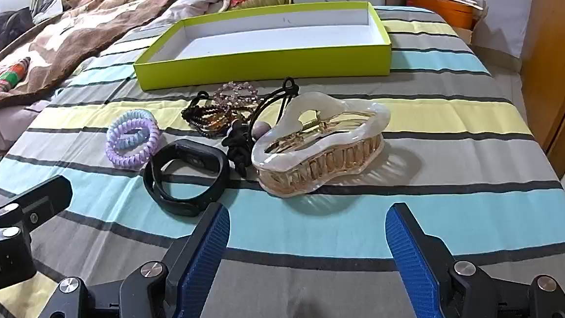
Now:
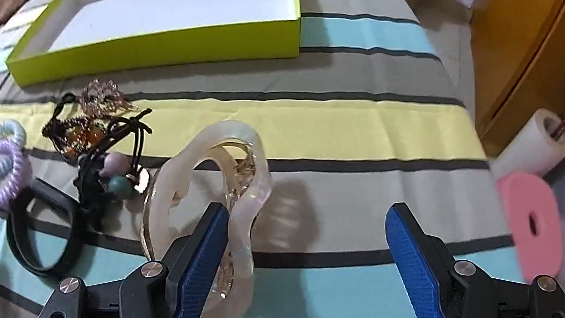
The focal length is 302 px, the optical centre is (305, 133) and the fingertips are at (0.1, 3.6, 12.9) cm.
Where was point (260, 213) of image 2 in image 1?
[376, 162]
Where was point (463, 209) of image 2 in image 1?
[520, 162]
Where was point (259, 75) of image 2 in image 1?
[361, 85]
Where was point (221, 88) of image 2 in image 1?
[336, 92]
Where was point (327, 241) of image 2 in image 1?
[425, 178]
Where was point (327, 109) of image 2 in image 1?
[416, 104]
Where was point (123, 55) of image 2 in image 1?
[253, 67]
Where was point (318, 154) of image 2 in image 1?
[414, 129]
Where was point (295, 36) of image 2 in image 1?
[388, 58]
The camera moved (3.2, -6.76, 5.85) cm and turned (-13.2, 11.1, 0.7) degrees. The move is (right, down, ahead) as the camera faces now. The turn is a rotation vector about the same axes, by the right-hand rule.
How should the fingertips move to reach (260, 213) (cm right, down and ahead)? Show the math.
Same point in image 1: (376, 162)
Lens distortion: small
Corrected for the turn = (376, 162) rotated by (13.2, -11.1, -0.7) degrees = (316, 92)
Shift in y = 92 - 213 = -121 px
Pixels from centre = 92 - 133 = -41 px
Depth = (focal length · move down - pixels from centre · move ahead) / shift = (302 · (-6.76) - (-41) · 5.85) / (-121) = (-2041.52 - (-239.85)) / (-121) = -1801.67 / (-121) = 14.9 cm
Right of the camera ≈ -2.3 cm
Down from the camera ≈ 4.1 cm
From the fingertips = (right, down, depth) - fingertips = (-2.3, 4.1, 14.9) - (0.1, 3.6, 12.9) = (-2.4, 0.5, 2.0) cm
If I closed now, would that point be between the fingertips? no
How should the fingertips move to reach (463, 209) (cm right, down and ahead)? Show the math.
Same point in image 1: (520, 162)
Lens distortion: large, but it has little effect on this depth
Corrected for the turn = (520, 162) rotated by (13.2, -11.1, -0.7) degrees = (442, 90)
Shift in y = 90 - 209 = -119 px
Pixels from centre = 90 - 133 = -43 px
Depth = (focal length · move down - pixels from centre · move ahead) / shift = (302 · (-6.76) - (-43) · 5.85) / (-119) = (-2041.52 - (-251.55)) / (-119) = -1789.97 / (-119) = 15.0 cm
Right of the camera ≈ 8.9 cm
Down from the camera ≈ 4.3 cm
From the fingertips = (right, down, depth) - fingertips = (8.9, 4.3, 15.0) - (0.1, 3.6, 12.9) = (8.8, 0.7, 2.1) cm
If I closed now, would that point be between the fingertips? no
